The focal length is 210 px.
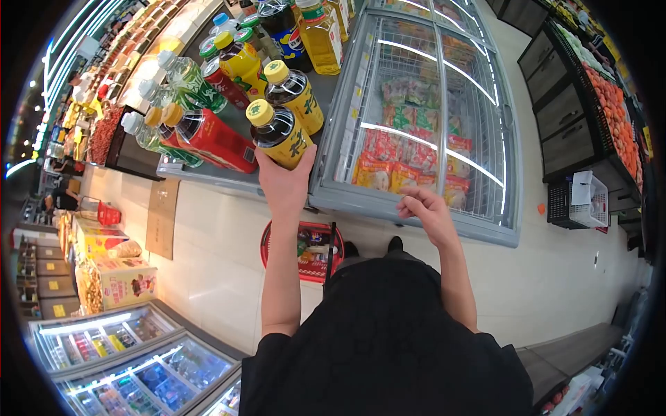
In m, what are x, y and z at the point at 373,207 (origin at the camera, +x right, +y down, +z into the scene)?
(0.135, -0.013, 0.695)

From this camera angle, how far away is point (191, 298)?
1615 millimetres

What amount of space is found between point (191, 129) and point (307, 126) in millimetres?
189

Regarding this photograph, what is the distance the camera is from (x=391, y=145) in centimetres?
109.7

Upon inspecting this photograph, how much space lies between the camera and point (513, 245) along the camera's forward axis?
23.01 inches

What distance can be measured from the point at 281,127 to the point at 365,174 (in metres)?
0.799

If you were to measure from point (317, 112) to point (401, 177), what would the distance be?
77.8 cm

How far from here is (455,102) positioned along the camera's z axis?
119.9 cm

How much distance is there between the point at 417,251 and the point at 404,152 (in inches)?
27.36

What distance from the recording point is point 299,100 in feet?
0.886

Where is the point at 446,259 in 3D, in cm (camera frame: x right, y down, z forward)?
(21.3, 8.9, 34.9)

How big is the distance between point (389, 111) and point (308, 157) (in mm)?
1144

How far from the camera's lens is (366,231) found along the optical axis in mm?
1403

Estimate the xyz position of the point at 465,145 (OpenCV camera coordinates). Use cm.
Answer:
(75.9, -37.4, 100.0)

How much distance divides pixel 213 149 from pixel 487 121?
1.142m

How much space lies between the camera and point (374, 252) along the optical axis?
4.664 feet

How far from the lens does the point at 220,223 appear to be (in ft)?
5.784

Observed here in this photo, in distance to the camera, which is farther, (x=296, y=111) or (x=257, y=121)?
(x=296, y=111)

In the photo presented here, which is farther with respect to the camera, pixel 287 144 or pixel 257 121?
pixel 287 144

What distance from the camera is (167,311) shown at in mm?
1529
